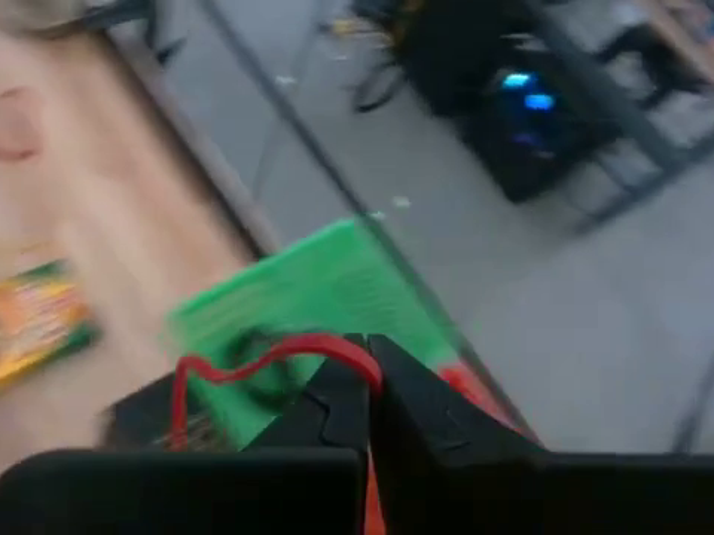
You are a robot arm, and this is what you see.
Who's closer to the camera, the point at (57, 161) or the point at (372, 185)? Of the point at (57, 161) and the point at (372, 185), the one in front from the camera's view is the point at (57, 161).
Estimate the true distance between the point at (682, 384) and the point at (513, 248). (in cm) From the point at (682, 384) to the point at (513, 248) it is 101 cm.
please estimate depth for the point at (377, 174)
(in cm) The picture puts the point at (377, 174) at a depth of 199 cm.
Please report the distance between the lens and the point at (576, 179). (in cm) The distance between the camera and the point at (576, 179) comes out to 255 cm.
